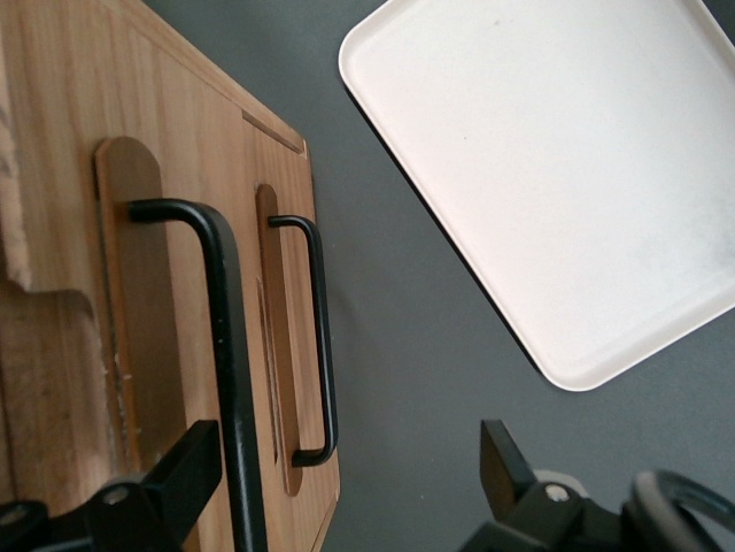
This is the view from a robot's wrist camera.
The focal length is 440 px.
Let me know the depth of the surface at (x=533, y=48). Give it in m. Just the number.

0.38

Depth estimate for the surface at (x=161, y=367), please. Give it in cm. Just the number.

15

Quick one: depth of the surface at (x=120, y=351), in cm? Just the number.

14

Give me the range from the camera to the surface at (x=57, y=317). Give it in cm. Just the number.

12

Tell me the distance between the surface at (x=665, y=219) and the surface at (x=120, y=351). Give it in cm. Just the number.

41

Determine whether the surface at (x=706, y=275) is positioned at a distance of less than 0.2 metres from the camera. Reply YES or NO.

NO

